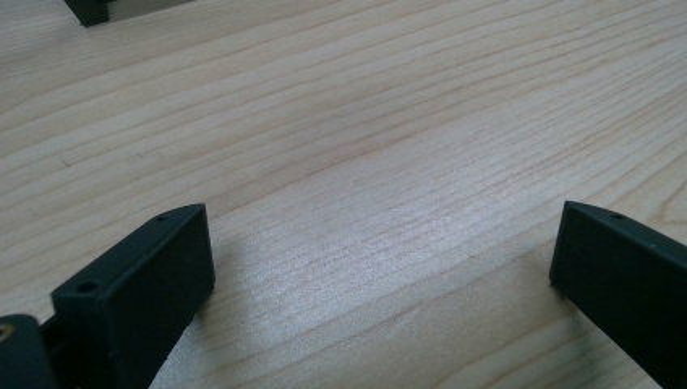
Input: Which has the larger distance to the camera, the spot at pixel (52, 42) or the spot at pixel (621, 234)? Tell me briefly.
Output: The spot at pixel (52, 42), by depth.
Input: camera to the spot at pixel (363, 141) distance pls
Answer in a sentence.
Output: I'd say 0.12 meters.
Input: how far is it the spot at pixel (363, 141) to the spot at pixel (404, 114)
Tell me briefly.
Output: Roughly 0.02 meters in a straight line.
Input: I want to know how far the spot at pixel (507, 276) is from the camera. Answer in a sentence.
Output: The spot at pixel (507, 276) sits about 0.10 meters away.
